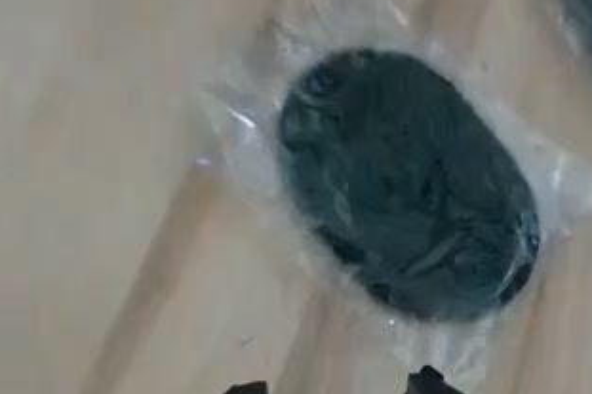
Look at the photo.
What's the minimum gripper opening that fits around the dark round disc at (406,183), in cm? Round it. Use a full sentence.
The real width of the dark round disc at (406,183) is roughly 10 cm.
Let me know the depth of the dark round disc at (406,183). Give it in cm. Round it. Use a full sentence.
The camera is separated from the dark round disc at (406,183) by 20 cm.
